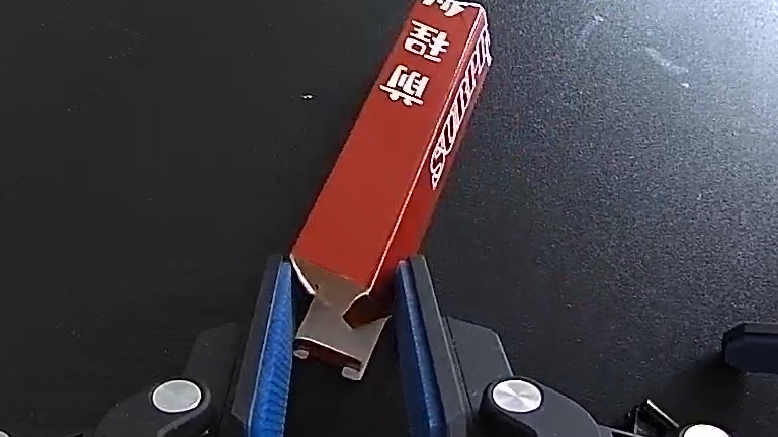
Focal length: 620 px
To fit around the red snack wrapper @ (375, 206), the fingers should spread 2.3 centimeters.
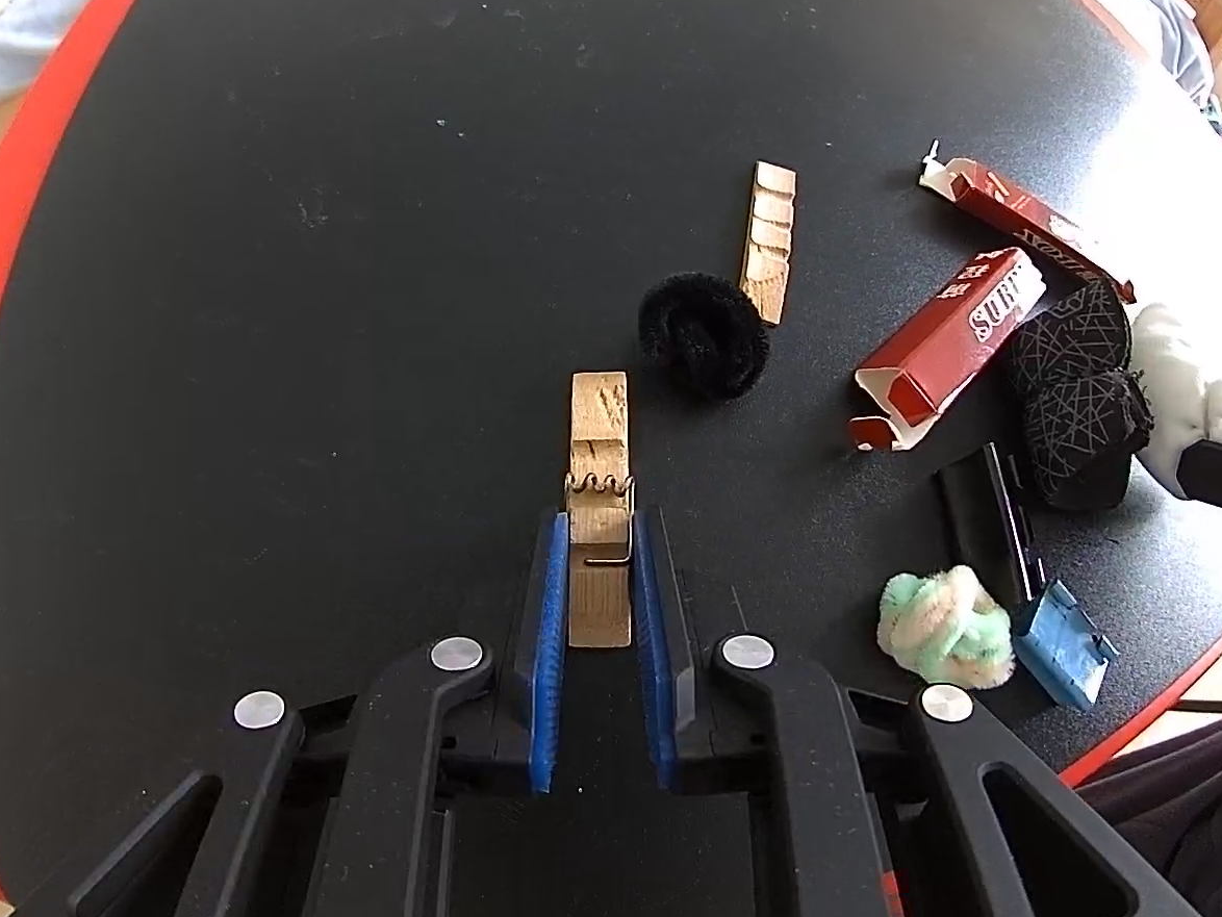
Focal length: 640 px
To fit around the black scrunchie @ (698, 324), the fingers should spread 3.2 centimeters.
